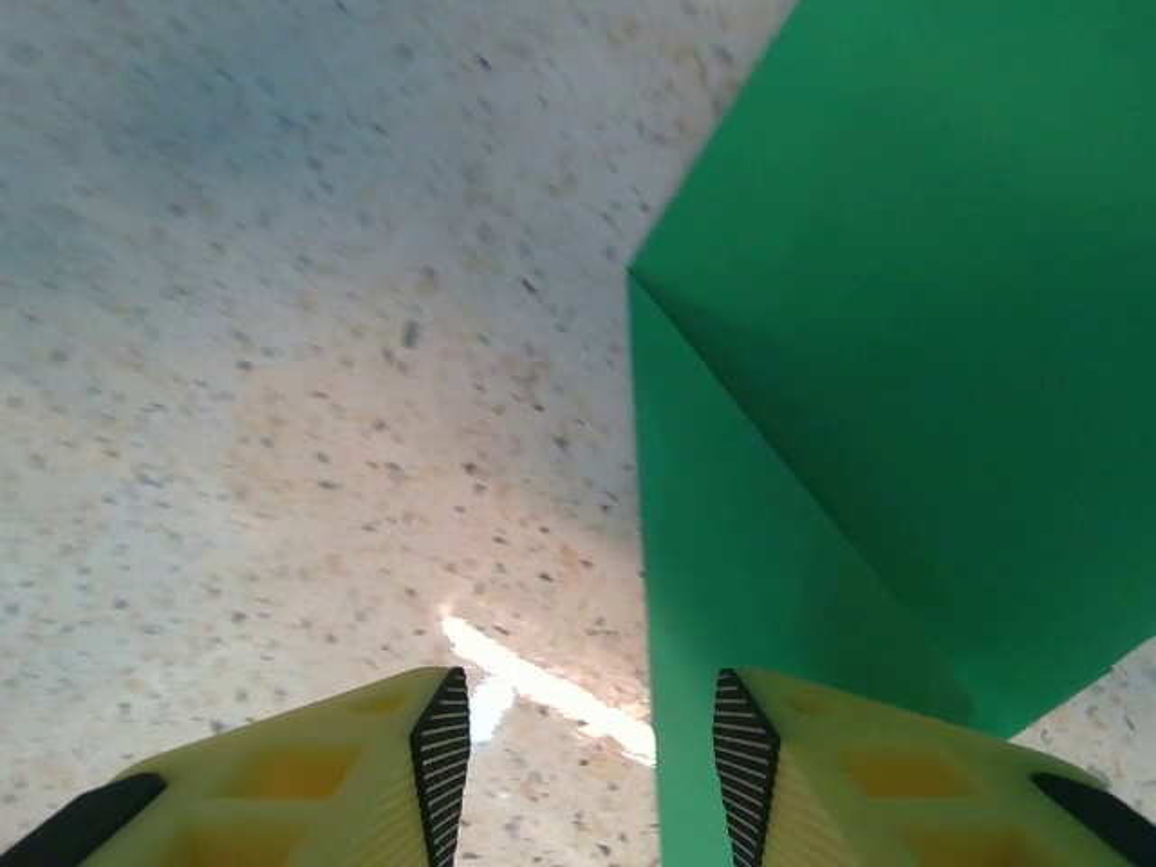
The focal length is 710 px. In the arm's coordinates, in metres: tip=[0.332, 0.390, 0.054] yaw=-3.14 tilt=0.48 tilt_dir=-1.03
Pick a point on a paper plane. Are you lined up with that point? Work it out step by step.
Paper plane: pixel (904, 345)
Going straight down, the gripper lands at: (648, 612)
Gap right in the picture ~ 0.043 m
Gap up in the picture ~ 0.048 m
Picture right, in the arm's axes = (cos(yaw), sin(yaw)) = (cos(-3.14), sin(-3.14)) = (-1.000, -0.002)
Picture up, in the arm's axes = (-sin(yaw), cos(yaw)) = (0.002, -1.000)
Move = gap right * picture right + gap up * picture up = 0.043 * (-1.000, -0.002) + 0.048 * (0.002, -1.000) = (-0.043, -0.048) m
New position = tip + move = (0.332, 0.390) + (-0.043, -0.048) = (0.289, 0.342) m
Length of the move = sqrt((-0.043)**2 + (-0.048)**2) = 0.064 m
Lined up (within 0.02 m)? 0.064 >= 0.02, so no
